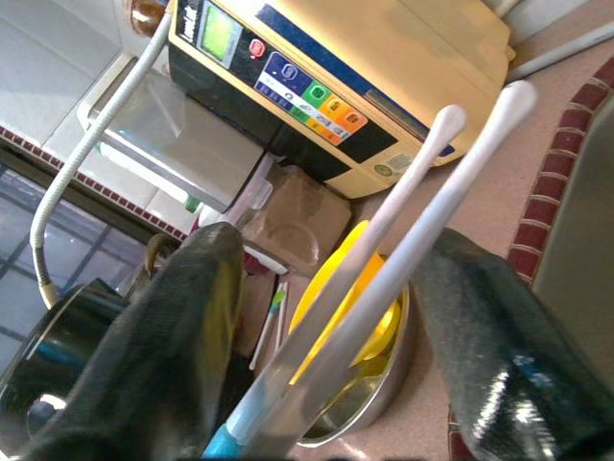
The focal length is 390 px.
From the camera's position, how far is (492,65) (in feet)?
1.065

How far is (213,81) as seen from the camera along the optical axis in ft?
1.334

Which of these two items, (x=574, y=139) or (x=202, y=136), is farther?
(x=202, y=136)

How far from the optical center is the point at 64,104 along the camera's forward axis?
2.610 feet

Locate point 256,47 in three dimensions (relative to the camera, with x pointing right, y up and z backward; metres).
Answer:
(-0.041, 0.148, -0.322)

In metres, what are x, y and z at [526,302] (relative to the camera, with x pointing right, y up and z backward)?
(0.037, -0.013, -0.064)

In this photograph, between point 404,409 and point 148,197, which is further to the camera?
point 148,197

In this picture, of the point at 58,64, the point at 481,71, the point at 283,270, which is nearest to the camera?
the point at 481,71

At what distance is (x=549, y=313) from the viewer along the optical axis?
2.50 inches

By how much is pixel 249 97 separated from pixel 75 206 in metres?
0.658

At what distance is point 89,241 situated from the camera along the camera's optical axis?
2.976 feet

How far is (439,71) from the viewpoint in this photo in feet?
0.995

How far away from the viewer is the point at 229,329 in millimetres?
80

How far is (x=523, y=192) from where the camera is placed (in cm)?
27.0

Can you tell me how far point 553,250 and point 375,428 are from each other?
0.548 feet

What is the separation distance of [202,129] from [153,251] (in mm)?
252

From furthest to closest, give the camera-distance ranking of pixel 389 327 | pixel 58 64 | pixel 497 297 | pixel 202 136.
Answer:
pixel 58 64
pixel 202 136
pixel 389 327
pixel 497 297

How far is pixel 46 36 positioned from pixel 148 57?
0.582m

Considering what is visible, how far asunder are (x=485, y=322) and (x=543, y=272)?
8.24 inches

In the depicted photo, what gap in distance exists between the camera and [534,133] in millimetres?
292

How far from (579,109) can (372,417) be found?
257 mm

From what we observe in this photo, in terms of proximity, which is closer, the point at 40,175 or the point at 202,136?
the point at 202,136

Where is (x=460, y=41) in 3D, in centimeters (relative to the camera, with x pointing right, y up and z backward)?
(12.8, 15.0, -31.6)
